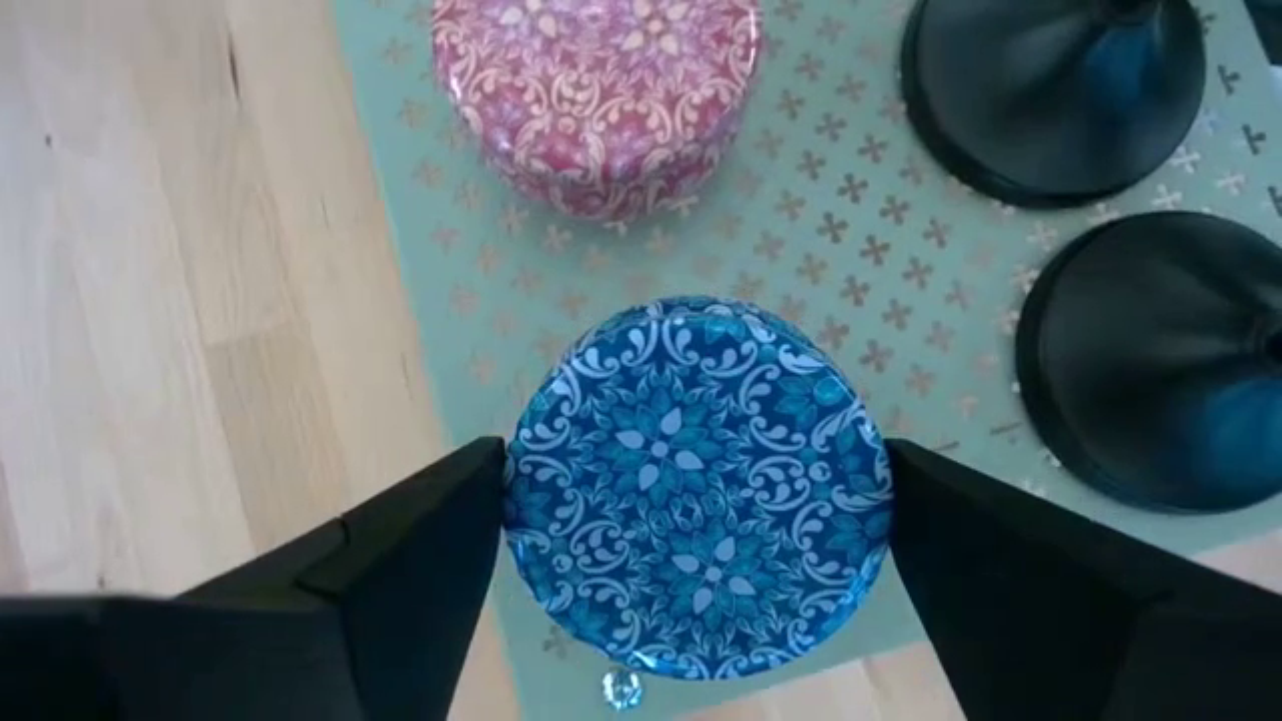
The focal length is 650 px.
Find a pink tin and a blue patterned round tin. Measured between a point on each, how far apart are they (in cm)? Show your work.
Pink tin: pixel (597, 91), depth ≈ 11.5 cm
Blue patterned round tin: pixel (698, 481), depth ≈ 9.7 cm
Difference in the image plane ≈ 6.8 cm
Depth difference = 11.5 − 9.7 = 1.8 cm
Distance = √(difference in the image plane² + depth difference²) = √(6.8² + 1.8²) = 7.0 cm
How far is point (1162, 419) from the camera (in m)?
0.135
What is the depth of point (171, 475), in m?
0.277
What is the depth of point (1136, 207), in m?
0.152
